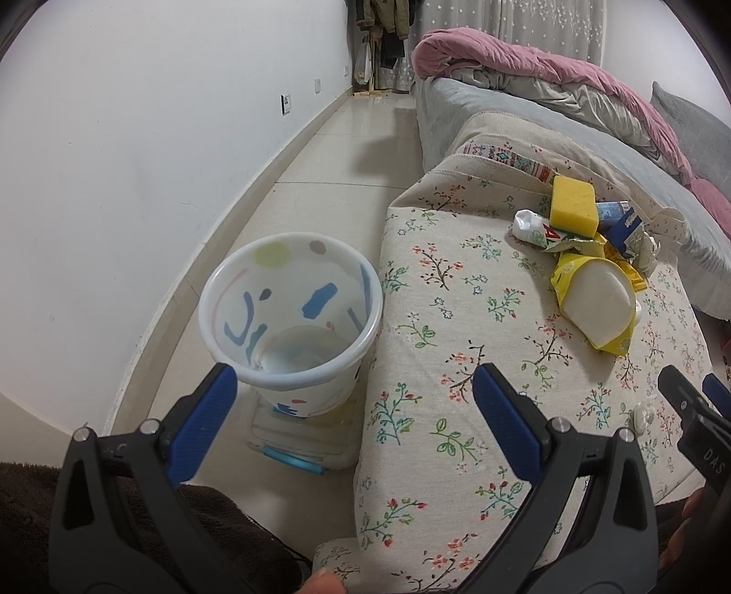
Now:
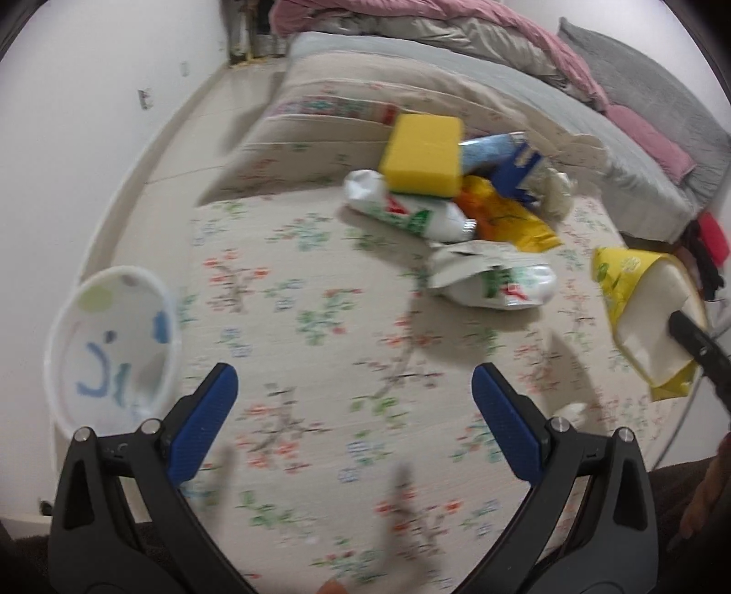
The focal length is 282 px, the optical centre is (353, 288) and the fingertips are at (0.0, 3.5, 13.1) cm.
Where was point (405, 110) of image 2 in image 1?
[555, 172]
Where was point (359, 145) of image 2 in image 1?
[522, 192]
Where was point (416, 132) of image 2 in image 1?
[567, 189]
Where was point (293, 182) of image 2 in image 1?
[471, 208]
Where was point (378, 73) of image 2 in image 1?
[537, 139]
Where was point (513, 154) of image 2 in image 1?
[622, 217]
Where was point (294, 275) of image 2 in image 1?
[481, 272]
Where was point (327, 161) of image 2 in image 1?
[499, 199]
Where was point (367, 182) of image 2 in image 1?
[529, 219]
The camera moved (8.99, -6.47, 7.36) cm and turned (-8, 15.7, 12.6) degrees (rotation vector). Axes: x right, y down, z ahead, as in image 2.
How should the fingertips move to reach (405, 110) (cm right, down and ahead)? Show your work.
Match in image 1: (555, 172)
Lens distortion: too large to triangulate
Depth by eye ≈ 23.7 cm
Right of the camera ≈ 5.2 cm
Down from the camera ≈ -17.7 cm
From the fingertips = (right, down, depth) - fingertips = (5.2, -17.7, 23.7) - (0.0, 3.5, 13.1) = (5.2, -21.2, 10.6) cm
Is that point where the fingertips would close? no
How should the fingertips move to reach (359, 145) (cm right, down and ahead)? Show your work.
Match in image 1: (522, 192)
Lens distortion: too large to triangulate
Depth by eye ≈ 24.8 cm
Right of the camera ≈ 0.6 cm
Down from the camera ≈ -13.8 cm
From the fingertips = (right, down, depth) - fingertips = (0.6, -13.8, 24.8) - (0.0, 3.5, 13.1) = (0.6, -17.3, 11.7) cm
Is that point where the fingertips would close? no
